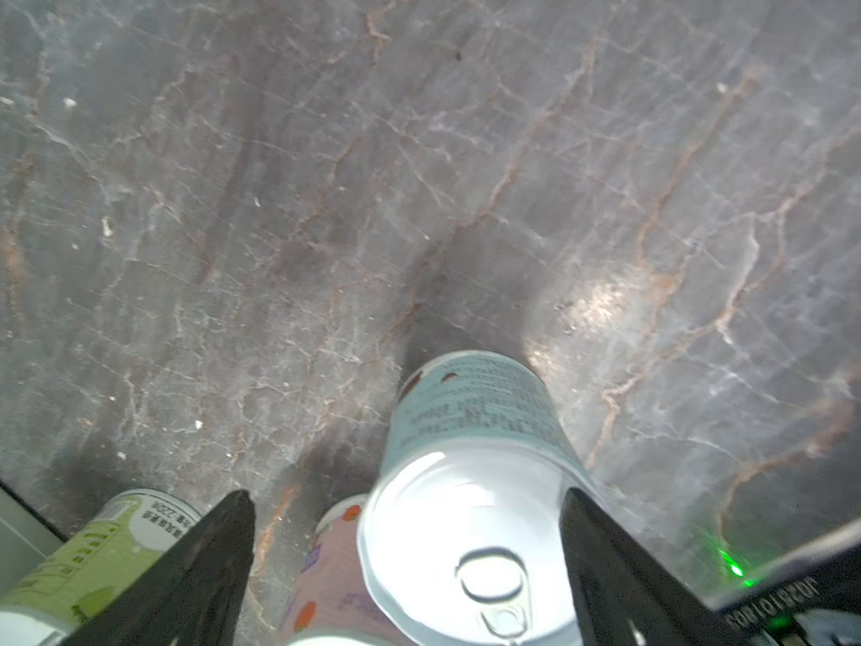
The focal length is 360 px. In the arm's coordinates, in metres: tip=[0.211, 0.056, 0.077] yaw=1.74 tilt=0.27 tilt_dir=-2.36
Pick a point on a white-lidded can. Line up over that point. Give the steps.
White-lidded can: at (460, 546)
Spot straight below the gripper: (408, 490)
Offset right in the image ~ 0.015 m
Offset up in the image ~ -0.018 m
Image right, in the arm's axes = (cos(yaw), sin(yaw)) = (cos(1.74), sin(1.74)) = (-0.168, 0.986)
Image up, in the arm's axes = (-sin(yaw), cos(yaw)) = (-0.986, -0.168)
Move = offset right * image right + offset up * image up = 0.015 * (-0.168, 0.986) + (-0.018) * (-0.986, -0.168) = (0.015, 0.018) m
Target = tip + move = (0.211, 0.056) + (0.015, 0.018) = (0.226, 0.074) m
Distance to move = sqrt(0.015**2 + 0.018**2) = 0.023 m
Lined up before the move (within 0.02 m)? 0.023 >= 0.02, so no
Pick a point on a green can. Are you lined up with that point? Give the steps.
Green can: at (145, 519)
Spot straight below the gripper: (408, 490)
Offset right in the image ~ -0.140 m
Offset up in the image ~ -0.068 m
Image right, in the arm's axes = (cos(yaw), sin(yaw)) = (cos(1.74), sin(1.74)) = (-0.168, 0.986)
Image up, in the arm's axes = (-sin(yaw), cos(yaw)) = (-0.986, -0.168)
Move = offset right * image right + offset up * image up = -0.140 * (-0.168, 0.986) + (-0.068) * (-0.986, -0.168) = (0.091, -0.127) m
Target = tip + move = (0.211, 0.056) + (0.091, -0.127) = (0.302, -0.071) m
Distance to move = sqrt(0.091**2 + (-0.127)**2) = 0.156 m
Lined up (within 0.02 m)? 0.156 >= 0.02, so no
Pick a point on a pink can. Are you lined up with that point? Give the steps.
Pink can: at (335, 615)
Spot straight below the gripper: (408, 490)
Offset right in the image ~ -0.027 m
Offset up in the image ~ -0.057 m
Image right, in the arm's axes = (cos(yaw), sin(yaw)) = (cos(1.74), sin(1.74)) = (-0.168, 0.986)
Image up, in the arm's axes = (-sin(yaw), cos(yaw)) = (-0.986, -0.168)
Move = offset right * image right + offset up * image up = -0.027 * (-0.168, 0.986) + (-0.057) * (-0.986, -0.168) = (0.061, -0.017) m
Target = tip + move = (0.211, 0.056) + (0.061, -0.017) = (0.272, 0.039) m
Distance to move = sqrt(0.061**2 + (-0.017)**2) = 0.063 m
Lined up (within 0.02 m)? 0.063 >= 0.02, so no
